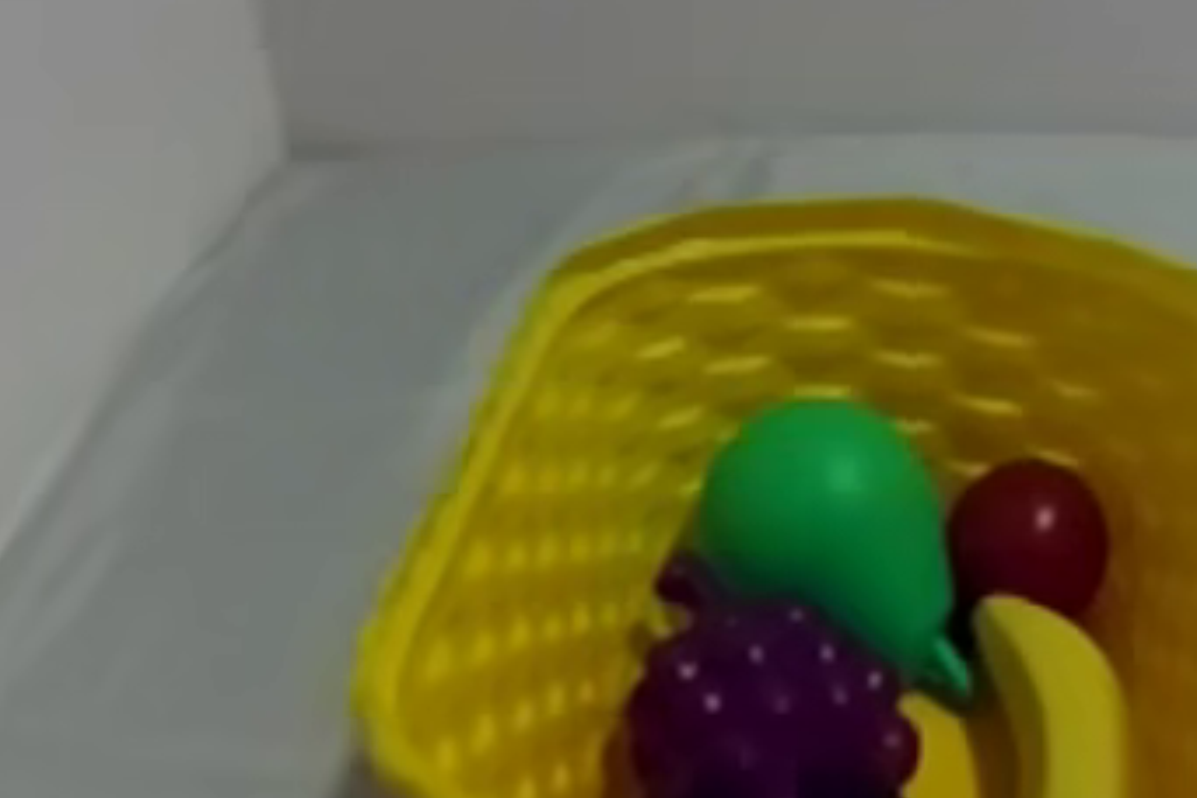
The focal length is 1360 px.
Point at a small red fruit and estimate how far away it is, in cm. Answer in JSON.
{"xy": [1030, 533], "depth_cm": 37.6}
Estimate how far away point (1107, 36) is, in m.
0.654
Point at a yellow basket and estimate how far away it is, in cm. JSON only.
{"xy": [519, 523], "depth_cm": 33.9}
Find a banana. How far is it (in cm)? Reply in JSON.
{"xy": [1062, 740], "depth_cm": 32.6}
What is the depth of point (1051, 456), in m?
0.406
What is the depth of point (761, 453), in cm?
37.3
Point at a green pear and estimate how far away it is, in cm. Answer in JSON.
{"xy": [827, 516], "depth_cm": 36.5}
